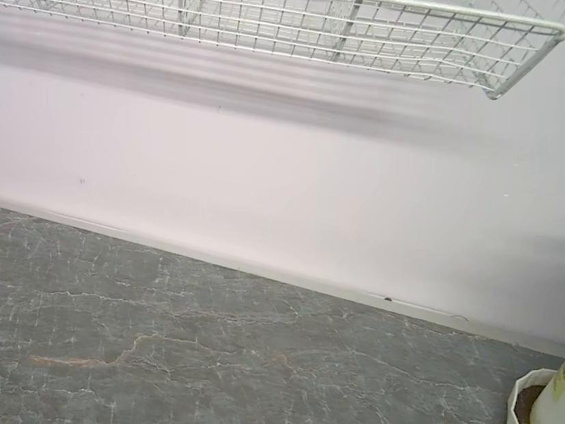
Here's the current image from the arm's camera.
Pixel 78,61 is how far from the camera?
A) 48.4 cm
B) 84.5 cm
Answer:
A)
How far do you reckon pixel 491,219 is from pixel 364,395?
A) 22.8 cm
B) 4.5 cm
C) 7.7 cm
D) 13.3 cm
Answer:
A)
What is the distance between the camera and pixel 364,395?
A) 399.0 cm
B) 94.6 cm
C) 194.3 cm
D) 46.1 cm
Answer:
D)
